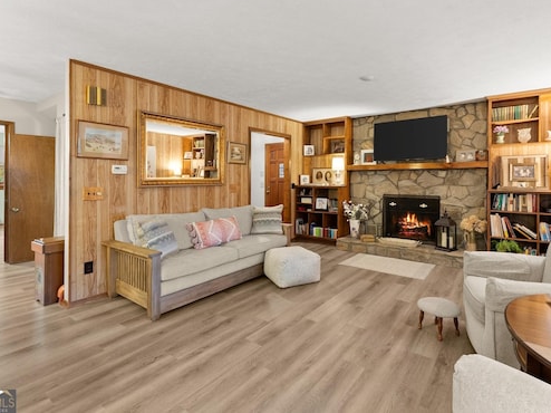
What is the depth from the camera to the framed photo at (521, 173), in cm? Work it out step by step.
Opposite edges: (510, 173), (535, 173)
True size across the view ≈ 35.0 cm
Size in pixels = 535 - 510 = 25 px
Focal length ≈ 300 px
Distance from the camera = focal length × true size / size in pixels = 300 × 35.0 / 25 = 420.0 cm
